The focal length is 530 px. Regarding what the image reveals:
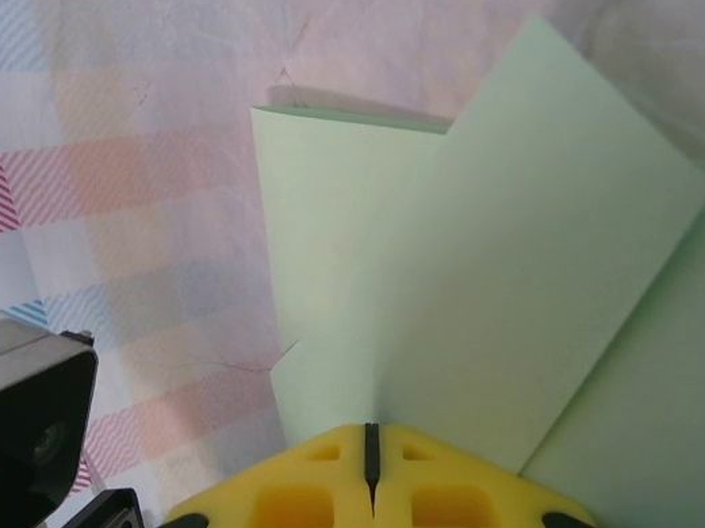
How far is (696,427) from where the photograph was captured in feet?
0.166

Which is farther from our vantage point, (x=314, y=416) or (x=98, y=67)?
(x=98, y=67)

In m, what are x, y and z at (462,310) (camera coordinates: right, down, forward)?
(0.014, 0.006, 0.069)

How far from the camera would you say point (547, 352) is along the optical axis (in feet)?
0.199

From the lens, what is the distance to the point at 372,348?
88 millimetres

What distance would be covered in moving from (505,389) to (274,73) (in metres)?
0.066

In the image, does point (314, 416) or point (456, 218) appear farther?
point (314, 416)

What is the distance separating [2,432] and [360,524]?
0.080m

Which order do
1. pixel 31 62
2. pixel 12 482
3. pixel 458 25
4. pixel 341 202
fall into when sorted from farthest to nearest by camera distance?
pixel 31 62
pixel 12 482
pixel 341 202
pixel 458 25

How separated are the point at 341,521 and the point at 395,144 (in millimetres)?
47

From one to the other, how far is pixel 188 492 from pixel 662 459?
0.231m

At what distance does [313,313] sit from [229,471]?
107 millimetres

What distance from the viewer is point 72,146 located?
250mm

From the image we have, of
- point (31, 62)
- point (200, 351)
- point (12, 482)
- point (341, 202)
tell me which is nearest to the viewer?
point (341, 202)

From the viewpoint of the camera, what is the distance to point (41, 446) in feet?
0.384

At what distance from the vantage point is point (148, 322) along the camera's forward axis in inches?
8.59

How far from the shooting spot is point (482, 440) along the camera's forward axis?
0.243 feet

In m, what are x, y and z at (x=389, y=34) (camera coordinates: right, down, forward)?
(0.005, -0.030, 0.069)

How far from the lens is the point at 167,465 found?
26.6 centimetres

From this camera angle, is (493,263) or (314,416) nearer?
(493,263)

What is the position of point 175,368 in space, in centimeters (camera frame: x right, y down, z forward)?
(-6.7, 4.0, 20.4)

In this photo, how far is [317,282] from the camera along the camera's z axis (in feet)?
0.316

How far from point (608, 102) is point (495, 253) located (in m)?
0.021
